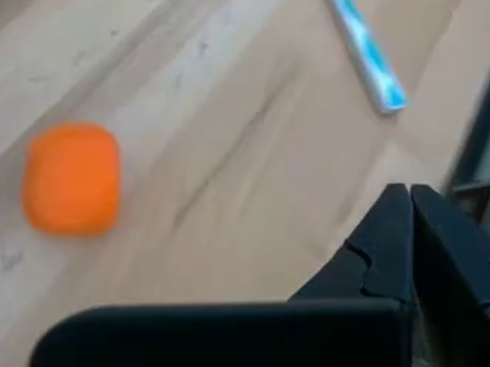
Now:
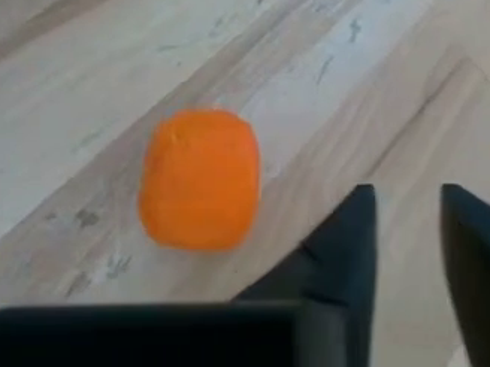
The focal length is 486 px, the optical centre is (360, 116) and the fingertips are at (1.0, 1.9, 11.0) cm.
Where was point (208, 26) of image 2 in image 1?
[70, 57]
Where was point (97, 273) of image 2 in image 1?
out of view
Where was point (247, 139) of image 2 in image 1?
[112, 146]
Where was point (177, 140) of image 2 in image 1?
[47, 150]
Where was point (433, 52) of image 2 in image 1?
[272, 60]
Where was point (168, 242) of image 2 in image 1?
[52, 236]
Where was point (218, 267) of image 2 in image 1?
[100, 250]
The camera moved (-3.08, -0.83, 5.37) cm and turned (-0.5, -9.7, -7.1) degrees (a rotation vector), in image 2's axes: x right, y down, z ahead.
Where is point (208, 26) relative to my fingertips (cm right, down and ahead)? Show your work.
Match in image 1: (70, 57)
Lens distortion: small, but the shift is too small to rely on once the turn is undone
Depth ≈ 17.8 cm
Right of the camera = (x - centre x) × depth / focal length = (208 - 360) × 17.8 / 486 = -5.6 cm
Down from the camera = (y - centre y) × depth / focal length = (26 - 116) × 17.8 / 486 = -3.3 cm
From the fingertips = (right, down, depth) - fingertips = (-5.6, -3.3, 17.8) - (1.0, 1.9, 11.0) = (-6.6, -5.2, 6.8) cm
Would closing now pinch that exact spot? no
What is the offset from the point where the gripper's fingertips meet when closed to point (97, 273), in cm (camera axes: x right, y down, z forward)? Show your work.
Match in image 1: out of view, so can't triangulate
Depth ≈ 14.5 cm
Right of the camera = (x - centre x) × depth / focal length = (97 - 360) × 14.5 / 486 = -7.8 cm
Down from the camera = (y - centre y) × depth / focal length = (273 - 116) × 14.5 / 486 = 4.7 cm
From the fingertips = (right, down, depth) - fingertips = (-7.8, 4.7, 14.5) - (1.0, 1.9, 11.0) = (-8.8, 2.8, 3.5) cm
Would closing now pinch that exact spot? no
